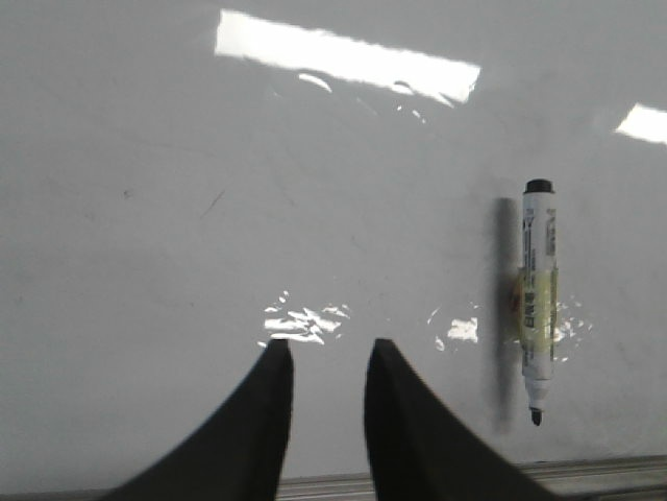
Input: Does the surface at column 275, row 396 appear deeper in the image than the surface at column 477, row 391? Reply YES or NO.
Output: NO
Input: At what distance from the camera does the surface at column 493, row 390 appear, in millimeters?
Output: 275
Input: depth from camera for the surface at column 269, row 268
Report lengths in millimeters.
Output: 232
Input: Need to know if the surface at column 99, row 293 is further from the camera than the surface at column 408, row 273. Reply YES or NO.
Output: NO
Input: Depth reading at the surface at column 9, row 385, in millimeters?
Output: 195
